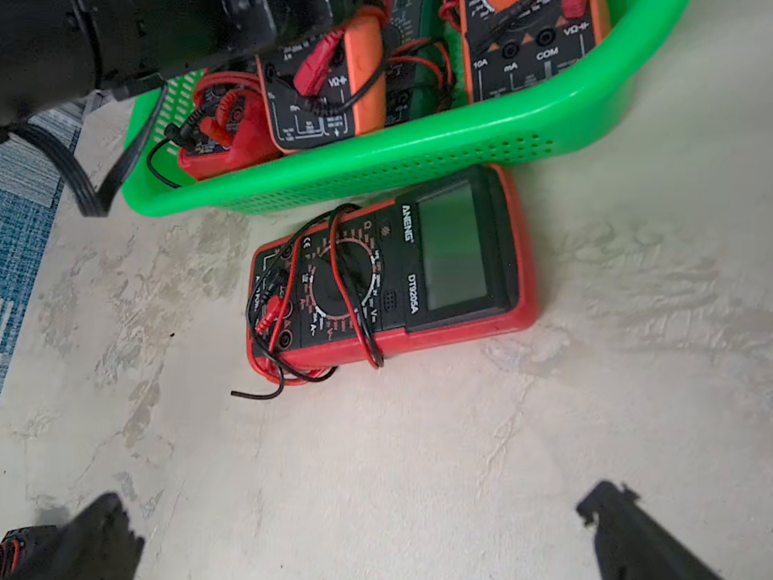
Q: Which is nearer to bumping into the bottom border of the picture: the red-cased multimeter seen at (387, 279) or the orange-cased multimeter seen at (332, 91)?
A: the red-cased multimeter
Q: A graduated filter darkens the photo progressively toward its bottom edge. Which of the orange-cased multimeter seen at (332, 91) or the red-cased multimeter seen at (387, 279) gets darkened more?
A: the red-cased multimeter
